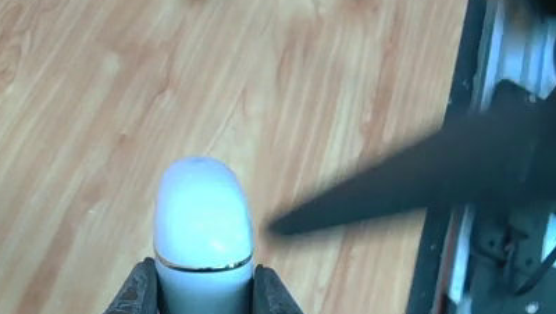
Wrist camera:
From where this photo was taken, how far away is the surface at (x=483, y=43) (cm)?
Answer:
It's roughly 66.8 centimetres from the lens.
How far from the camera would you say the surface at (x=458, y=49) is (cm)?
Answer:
About 64.8 centimetres from the camera.
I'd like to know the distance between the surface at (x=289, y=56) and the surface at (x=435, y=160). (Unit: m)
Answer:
Roughly 0.412 metres.
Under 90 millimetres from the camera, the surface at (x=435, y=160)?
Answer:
no
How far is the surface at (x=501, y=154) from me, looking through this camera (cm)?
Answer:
Roughly 13.5 centimetres.
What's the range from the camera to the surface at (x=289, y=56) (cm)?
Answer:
Approximately 55.1 centimetres.
